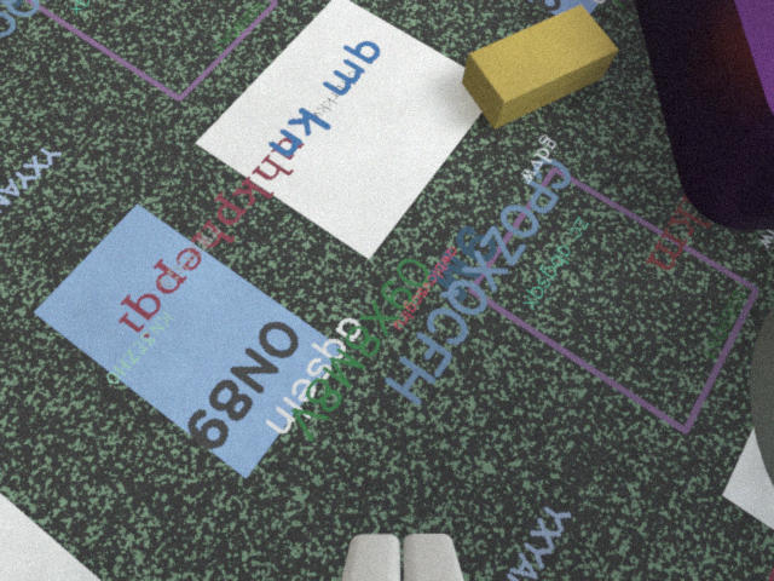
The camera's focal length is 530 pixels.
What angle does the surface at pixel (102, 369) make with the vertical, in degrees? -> 90°
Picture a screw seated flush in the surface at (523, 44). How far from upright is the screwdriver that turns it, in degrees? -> 0°
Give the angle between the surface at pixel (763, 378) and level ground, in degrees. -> 86°
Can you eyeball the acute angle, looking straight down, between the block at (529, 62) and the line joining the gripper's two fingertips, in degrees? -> 28°
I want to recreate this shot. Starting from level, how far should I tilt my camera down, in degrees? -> 72°
